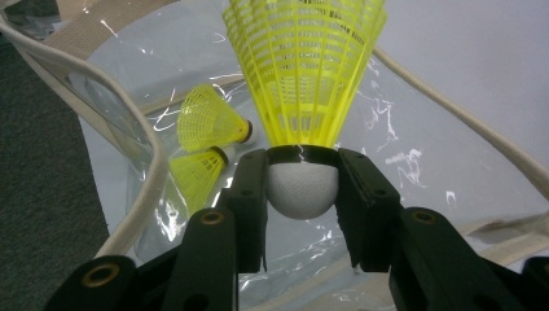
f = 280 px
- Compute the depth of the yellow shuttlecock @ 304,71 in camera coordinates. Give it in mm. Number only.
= 97
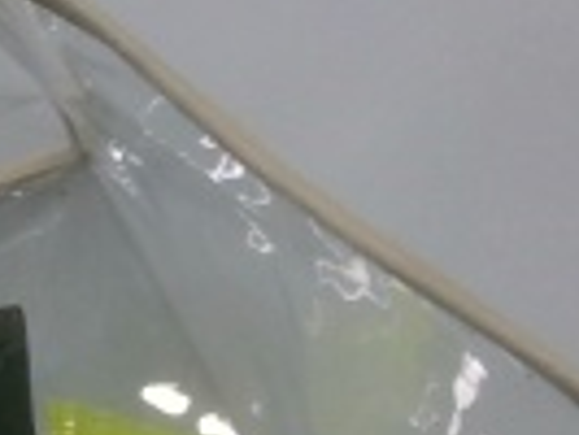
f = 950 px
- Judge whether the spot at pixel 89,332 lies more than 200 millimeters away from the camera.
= yes
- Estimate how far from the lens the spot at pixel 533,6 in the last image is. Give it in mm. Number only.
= 507
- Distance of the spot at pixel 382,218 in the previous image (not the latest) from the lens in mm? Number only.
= 75
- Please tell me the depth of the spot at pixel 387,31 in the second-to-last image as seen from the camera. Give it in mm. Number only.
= 416
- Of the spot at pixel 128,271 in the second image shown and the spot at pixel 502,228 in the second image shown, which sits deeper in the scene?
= spot at pixel 502,228 in the second image shown
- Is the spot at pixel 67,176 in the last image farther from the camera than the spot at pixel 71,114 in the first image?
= no
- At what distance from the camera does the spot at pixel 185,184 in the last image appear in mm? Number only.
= 391
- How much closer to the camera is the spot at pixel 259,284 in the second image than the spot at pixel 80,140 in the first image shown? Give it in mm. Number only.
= 592
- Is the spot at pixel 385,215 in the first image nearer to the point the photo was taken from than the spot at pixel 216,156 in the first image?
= yes
